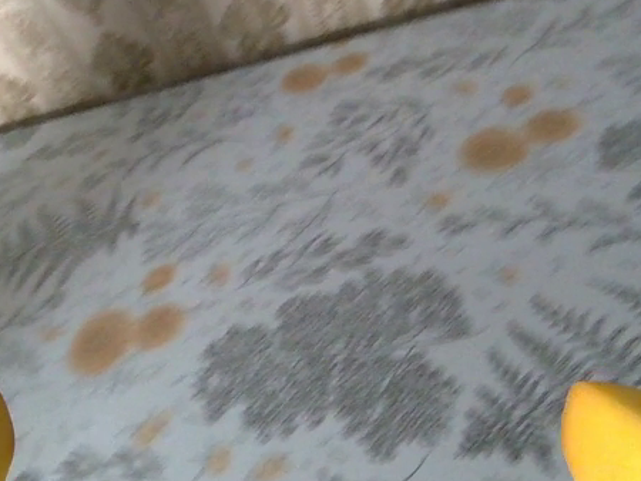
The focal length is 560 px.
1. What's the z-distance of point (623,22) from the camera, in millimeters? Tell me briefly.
In camera coordinates, point (623,22) has a depth of 407 millimeters.
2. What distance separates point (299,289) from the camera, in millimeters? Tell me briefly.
The distance between the lens and point (299,289) is 340 millimeters.
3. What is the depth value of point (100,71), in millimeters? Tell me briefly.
The distance from the camera to point (100,71) is 536 millimeters.
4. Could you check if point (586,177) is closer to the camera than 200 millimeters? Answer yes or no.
no
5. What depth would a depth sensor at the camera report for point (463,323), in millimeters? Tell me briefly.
The photo places point (463,323) at a depth of 300 millimeters.
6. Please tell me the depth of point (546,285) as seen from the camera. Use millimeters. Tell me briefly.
In camera coordinates, point (546,285) has a depth of 301 millimeters.
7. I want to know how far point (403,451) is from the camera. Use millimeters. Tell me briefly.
The camera is separated from point (403,451) by 269 millimeters.
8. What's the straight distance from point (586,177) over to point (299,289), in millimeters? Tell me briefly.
distance from point (586,177) to point (299,289) is roughly 182 millimeters
